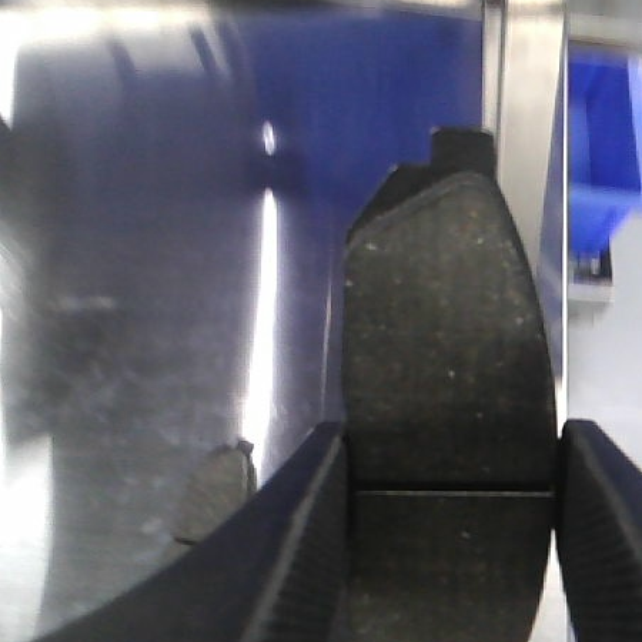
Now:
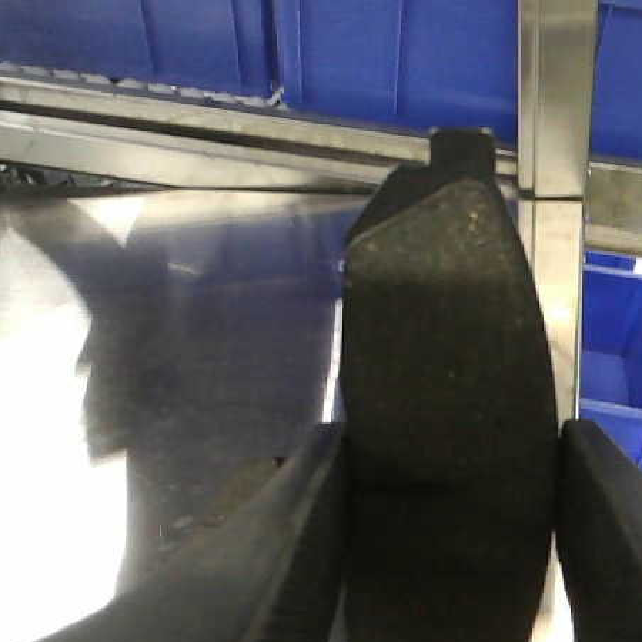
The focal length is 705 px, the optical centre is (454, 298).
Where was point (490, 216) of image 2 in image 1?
moved
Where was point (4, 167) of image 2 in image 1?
out of view
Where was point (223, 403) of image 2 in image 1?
[166, 360]
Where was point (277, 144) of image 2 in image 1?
out of view
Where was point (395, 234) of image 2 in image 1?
moved
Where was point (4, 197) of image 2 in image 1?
out of view
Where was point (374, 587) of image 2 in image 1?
moved
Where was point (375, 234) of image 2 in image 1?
moved
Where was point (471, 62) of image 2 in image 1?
out of view
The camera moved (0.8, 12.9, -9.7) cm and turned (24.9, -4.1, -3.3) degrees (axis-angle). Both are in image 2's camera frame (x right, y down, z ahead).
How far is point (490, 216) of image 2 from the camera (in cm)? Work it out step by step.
Match in image 1: it moved, so can't triangulate
Depth ≈ 14.6 cm
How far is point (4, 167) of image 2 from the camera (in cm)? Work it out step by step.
Match in image 1: out of view, so can't triangulate
Depth ≈ 76.3 cm
